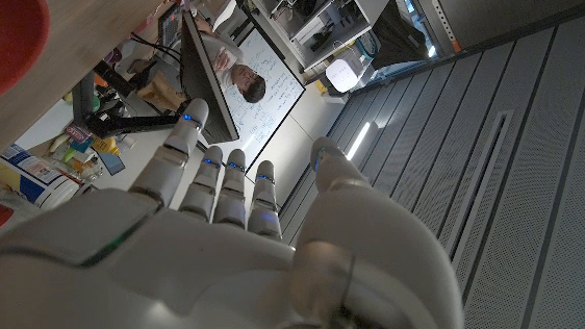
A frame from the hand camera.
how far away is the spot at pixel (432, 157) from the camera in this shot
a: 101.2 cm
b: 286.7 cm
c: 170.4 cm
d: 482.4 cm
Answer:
c
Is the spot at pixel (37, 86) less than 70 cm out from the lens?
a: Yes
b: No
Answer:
a
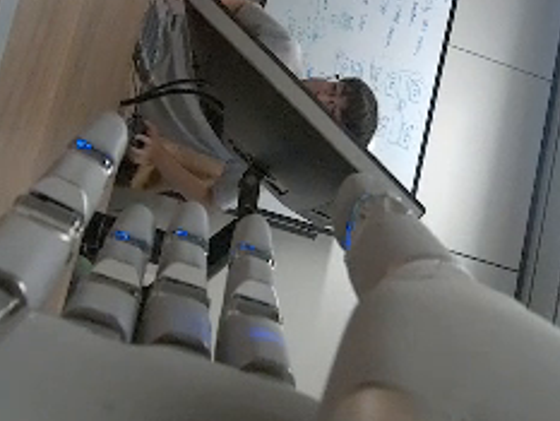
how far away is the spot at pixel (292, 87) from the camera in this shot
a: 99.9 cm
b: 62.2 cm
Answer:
b
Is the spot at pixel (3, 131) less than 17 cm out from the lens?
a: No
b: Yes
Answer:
a
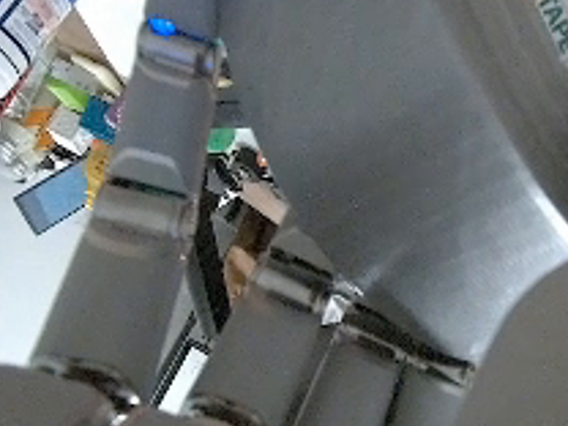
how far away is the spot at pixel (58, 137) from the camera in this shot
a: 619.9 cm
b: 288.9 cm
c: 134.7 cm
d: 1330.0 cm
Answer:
c
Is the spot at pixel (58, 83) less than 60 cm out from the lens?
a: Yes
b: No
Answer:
b
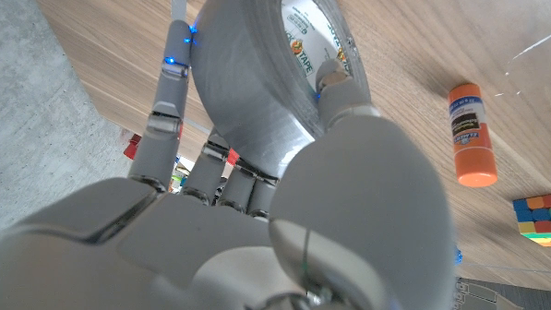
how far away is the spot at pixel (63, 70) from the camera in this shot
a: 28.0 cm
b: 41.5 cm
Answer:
b
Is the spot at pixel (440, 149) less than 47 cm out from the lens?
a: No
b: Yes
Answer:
b
